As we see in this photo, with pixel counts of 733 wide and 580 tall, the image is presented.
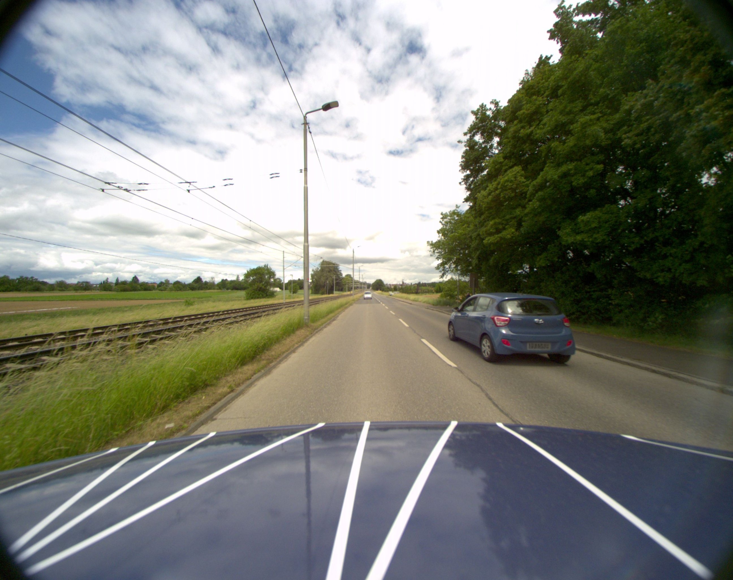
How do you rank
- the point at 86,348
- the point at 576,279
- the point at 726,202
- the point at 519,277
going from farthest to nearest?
the point at 519,277 > the point at 576,279 > the point at 86,348 > the point at 726,202

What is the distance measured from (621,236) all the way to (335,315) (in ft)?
46.9

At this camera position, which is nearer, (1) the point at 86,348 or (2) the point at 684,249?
(2) the point at 684,249

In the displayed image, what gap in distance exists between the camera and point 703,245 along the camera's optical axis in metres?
6.40

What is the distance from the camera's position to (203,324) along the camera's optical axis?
13083 mm

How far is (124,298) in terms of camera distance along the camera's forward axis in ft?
253

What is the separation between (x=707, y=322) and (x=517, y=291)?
42.3 feet

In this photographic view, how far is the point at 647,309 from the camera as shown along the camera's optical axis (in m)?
9.03

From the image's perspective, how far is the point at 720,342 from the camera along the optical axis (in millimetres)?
8049

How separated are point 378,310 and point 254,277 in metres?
50.4

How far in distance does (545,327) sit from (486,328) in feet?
5.37

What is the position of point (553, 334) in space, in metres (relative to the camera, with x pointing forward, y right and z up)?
(3.80, 2.73, -0.61)

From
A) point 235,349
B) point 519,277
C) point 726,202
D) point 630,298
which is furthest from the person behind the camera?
point 519,277

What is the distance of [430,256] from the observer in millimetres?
24103

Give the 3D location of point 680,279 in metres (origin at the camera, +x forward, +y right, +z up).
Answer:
(6.95, 8.44, 0.37)

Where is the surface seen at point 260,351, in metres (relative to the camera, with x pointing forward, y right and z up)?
(6.19, -2.59, -1.40)

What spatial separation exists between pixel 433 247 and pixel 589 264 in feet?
41.8

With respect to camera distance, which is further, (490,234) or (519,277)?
(519,277)

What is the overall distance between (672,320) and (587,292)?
11.3 feet

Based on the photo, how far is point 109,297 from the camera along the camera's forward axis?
78.4m

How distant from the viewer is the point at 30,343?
8.89 m

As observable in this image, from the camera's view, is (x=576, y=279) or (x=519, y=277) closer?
(x=576, y=279)

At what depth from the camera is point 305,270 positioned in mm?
10250
